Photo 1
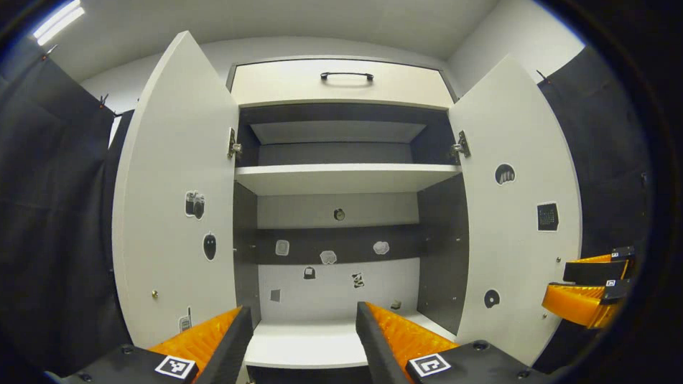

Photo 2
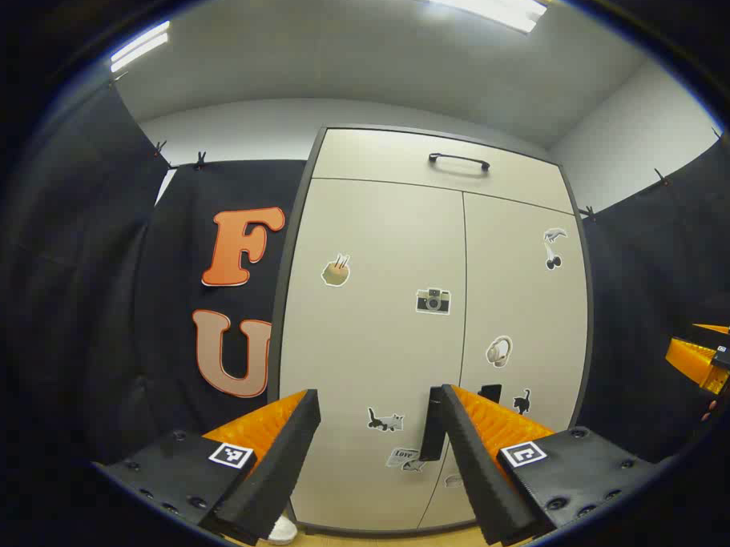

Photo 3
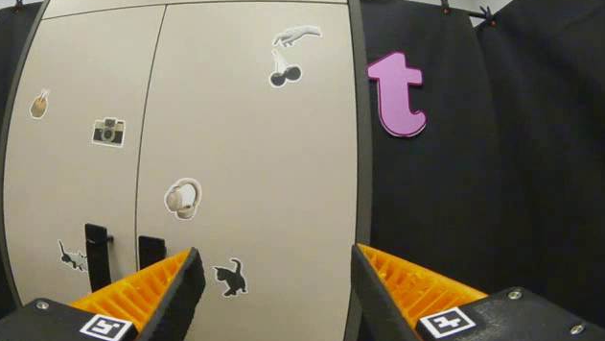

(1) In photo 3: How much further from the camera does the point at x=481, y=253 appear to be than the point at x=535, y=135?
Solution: 10.9 cm
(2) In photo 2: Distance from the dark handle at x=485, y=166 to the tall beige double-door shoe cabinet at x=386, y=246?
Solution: 25.8 cm
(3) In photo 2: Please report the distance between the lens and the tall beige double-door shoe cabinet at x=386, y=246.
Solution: 36.7 cm
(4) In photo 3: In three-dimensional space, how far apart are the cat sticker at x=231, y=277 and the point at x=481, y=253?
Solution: 78.8 cm
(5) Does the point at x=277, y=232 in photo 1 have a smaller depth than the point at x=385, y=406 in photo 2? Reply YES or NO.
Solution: NO
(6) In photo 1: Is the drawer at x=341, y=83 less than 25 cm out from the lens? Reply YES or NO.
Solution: NO
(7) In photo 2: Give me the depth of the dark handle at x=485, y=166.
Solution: 39.3 cm
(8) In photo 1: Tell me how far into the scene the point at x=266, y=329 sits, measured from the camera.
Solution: 48.7 cm
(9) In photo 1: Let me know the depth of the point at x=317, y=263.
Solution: 63.5 cm
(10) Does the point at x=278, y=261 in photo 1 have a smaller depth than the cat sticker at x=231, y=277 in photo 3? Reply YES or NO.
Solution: NO
